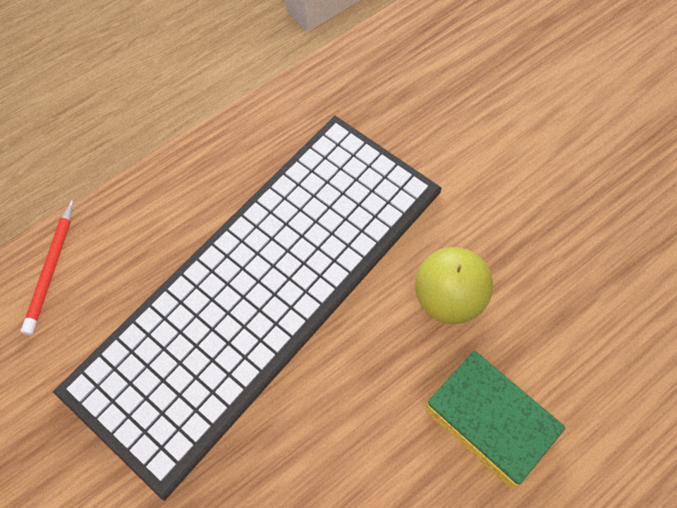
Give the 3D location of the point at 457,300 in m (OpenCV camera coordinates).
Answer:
(0.094, 0.037, 0.550)

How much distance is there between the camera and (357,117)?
2.271 feet

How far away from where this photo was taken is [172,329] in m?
0.582

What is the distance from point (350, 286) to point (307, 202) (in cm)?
9.3

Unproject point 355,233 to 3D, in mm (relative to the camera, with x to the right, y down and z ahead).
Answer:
(15, -19, 617)

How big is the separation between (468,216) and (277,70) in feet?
4.005

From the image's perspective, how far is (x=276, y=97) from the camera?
0.705m

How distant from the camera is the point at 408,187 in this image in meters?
0.636

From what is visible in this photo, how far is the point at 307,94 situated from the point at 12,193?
45.75 inches

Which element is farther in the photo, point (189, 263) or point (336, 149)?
point (336, 149)

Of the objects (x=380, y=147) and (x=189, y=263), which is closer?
(x=189, y=263)

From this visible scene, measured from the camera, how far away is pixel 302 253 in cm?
61.0

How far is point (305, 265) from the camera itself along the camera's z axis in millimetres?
608

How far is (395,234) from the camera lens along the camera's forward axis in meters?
0.619

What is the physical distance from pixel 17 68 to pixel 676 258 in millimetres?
1680

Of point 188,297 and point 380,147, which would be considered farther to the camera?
point 380,147

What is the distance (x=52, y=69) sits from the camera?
5.801 ft
